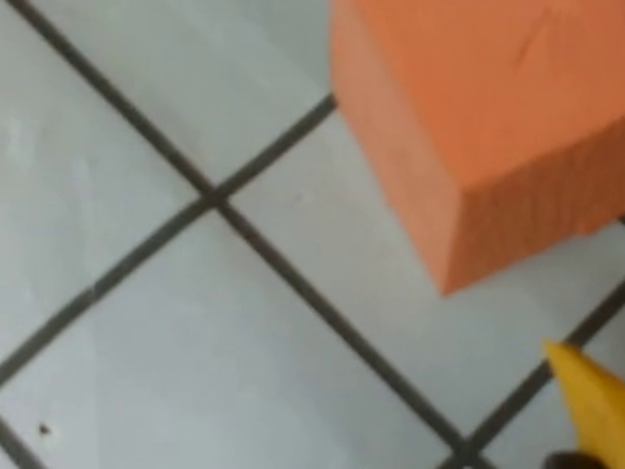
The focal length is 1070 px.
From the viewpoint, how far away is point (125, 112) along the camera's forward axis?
15.0cm

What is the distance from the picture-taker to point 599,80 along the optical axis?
0.367ft

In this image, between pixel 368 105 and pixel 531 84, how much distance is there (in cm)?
2.5

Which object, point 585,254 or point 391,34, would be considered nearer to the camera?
point 391,34

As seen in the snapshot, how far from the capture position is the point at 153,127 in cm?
14.9

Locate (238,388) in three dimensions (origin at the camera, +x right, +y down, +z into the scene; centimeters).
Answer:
(-0.9, 1.9, 13.6)

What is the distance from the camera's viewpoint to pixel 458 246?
123mm

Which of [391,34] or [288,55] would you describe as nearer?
[391,34]

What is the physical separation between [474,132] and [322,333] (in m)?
0.039

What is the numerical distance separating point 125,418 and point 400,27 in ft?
0.193

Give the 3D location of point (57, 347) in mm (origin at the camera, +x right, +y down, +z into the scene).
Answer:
(-32, 14, 138)

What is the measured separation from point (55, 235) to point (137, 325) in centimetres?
1.6

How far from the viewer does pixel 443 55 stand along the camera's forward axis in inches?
4.48

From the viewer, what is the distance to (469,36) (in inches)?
4.50

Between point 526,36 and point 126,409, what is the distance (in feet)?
0.217

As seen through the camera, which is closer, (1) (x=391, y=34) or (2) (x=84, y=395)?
(1) (x=391, y=34)

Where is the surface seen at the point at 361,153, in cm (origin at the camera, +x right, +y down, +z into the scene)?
(0.7, -1.1, 14.7)

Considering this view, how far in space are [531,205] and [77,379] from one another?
6.0 cm

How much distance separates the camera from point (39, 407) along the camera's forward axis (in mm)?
136

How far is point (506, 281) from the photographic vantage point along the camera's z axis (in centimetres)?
14.1

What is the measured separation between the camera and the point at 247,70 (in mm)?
151
